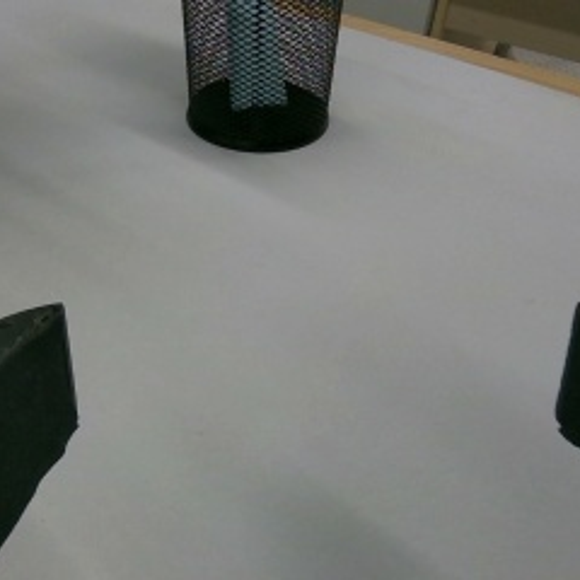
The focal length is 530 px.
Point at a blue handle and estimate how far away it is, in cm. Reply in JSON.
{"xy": [254, 56], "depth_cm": 25.1}
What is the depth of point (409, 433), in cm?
16.5
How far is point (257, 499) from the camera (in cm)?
14.8
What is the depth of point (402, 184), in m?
0.267
